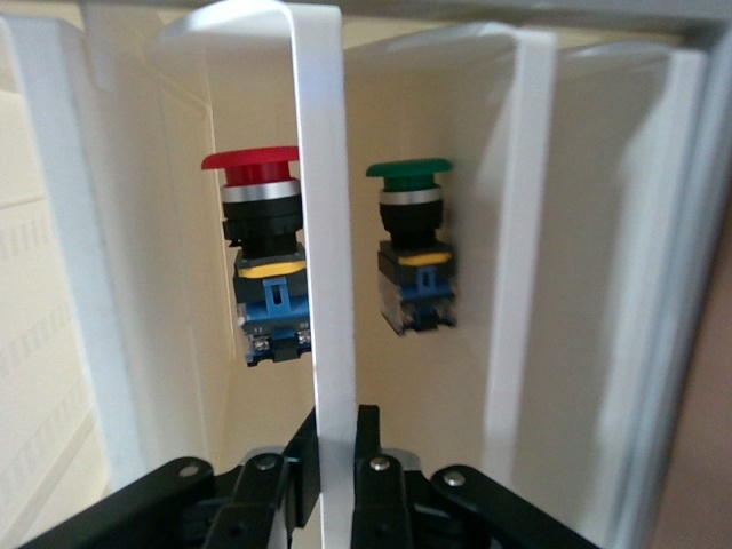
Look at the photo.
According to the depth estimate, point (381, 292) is 0.224 meters from the camera.
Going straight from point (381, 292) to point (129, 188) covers 0.121 meters.
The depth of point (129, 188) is 0.147 meters.
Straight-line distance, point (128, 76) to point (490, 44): 0.121 meters.
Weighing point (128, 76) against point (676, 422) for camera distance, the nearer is point (128, 76).
